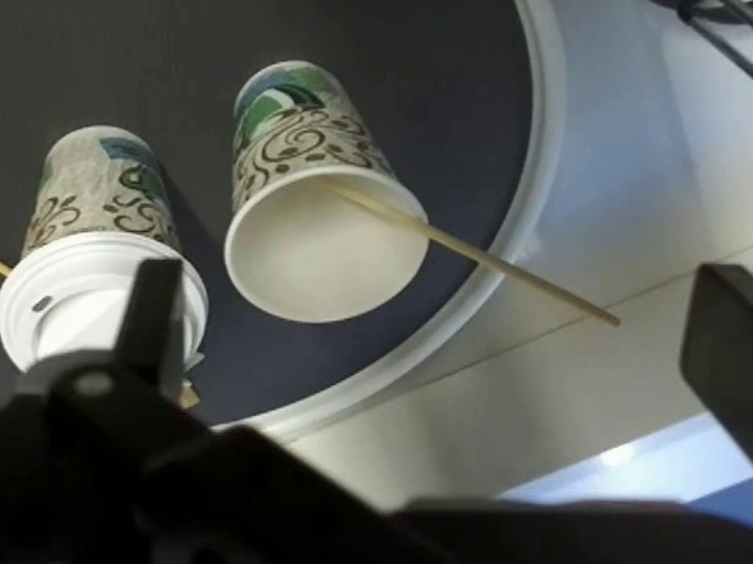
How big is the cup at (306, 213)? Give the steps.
True size ~ 12.1 cm
Edge pixels: (235, 104), (369, 309)
Size in pixels = sqrt((369 - 235)**2 + (309 - 104)**2) = 245 px
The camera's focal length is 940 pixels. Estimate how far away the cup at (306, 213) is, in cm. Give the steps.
Distance from the camera = focal length * true size / size in pixels = 940 * 12.1 / 245 = 46.4 cm
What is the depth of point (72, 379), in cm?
11.4
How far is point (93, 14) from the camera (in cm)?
45.0
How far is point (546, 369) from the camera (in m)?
0.65
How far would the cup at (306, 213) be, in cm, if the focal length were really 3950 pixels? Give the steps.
Distance from the camera = focal length * true size / size in pixels = 3950 * 12.1 / 245 = 195.1 cm
